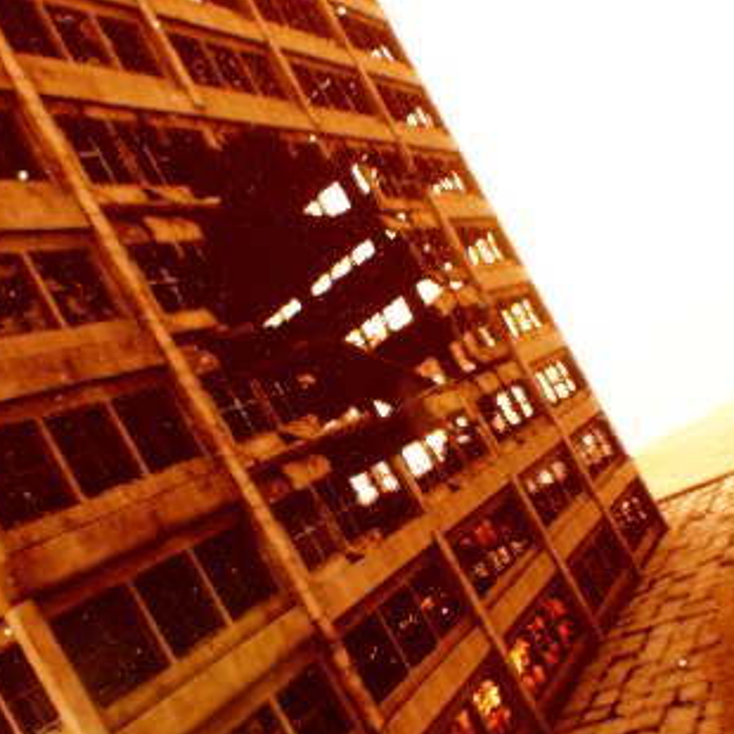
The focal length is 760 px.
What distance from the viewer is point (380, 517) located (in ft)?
104

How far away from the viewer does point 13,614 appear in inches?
413

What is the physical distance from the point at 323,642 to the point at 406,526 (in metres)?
4.53

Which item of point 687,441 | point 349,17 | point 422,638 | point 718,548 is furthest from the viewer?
point 687,441

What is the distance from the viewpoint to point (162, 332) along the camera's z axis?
1515cm

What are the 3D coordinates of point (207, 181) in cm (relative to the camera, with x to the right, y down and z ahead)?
(-476, -534, 2383)

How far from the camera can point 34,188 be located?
15.0 metres

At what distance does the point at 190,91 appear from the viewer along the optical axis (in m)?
20.1

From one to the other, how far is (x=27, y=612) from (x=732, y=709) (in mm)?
13515

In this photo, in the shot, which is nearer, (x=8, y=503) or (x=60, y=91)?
(x=60, y=91)

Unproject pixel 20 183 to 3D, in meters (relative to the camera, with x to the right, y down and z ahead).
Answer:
(-6.39, -3.25, 14.78)

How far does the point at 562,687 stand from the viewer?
19409mm

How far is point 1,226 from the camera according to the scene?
45.3 feet

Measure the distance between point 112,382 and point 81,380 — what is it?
69cm

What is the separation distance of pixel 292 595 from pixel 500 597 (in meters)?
7.31

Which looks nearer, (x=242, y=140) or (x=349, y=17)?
(x=242, y=140)

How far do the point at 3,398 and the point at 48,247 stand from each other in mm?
3583

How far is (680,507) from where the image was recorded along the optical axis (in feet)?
106

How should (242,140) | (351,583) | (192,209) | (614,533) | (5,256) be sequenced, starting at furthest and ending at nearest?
(614,533)
(242,140)
(192,209)
(351,583)
(5,256)

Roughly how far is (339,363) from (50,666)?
54.3 feet

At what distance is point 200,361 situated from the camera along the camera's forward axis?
15.8 m

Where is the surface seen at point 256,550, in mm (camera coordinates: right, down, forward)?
(-2124, 3614, 14325)

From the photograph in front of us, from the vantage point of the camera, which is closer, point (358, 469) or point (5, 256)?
point (5, 256)
